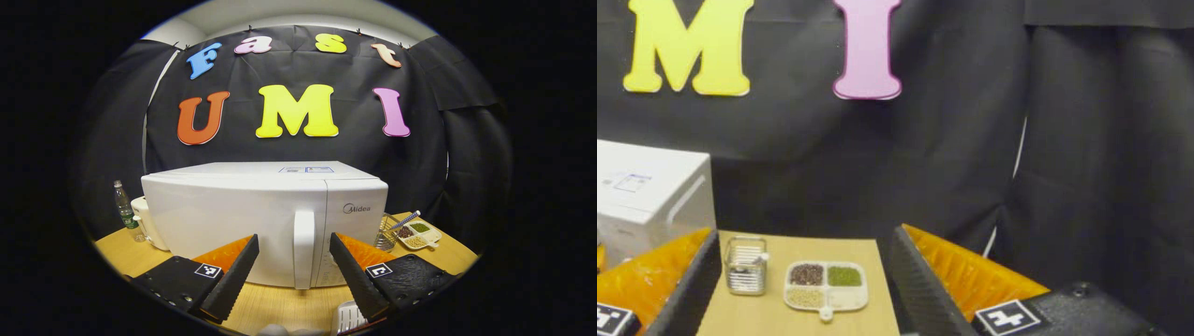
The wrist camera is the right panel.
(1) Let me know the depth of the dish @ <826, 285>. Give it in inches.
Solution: Around 26.4 inches.
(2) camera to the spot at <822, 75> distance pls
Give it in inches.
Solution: Around 31.1 inches.
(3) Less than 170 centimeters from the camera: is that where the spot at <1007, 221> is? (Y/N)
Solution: Y.
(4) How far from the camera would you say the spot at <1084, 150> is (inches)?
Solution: Around 28.8 inches.
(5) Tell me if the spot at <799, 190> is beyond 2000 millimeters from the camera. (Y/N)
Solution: N.
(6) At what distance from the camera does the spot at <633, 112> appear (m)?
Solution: Around 0.711 meters.
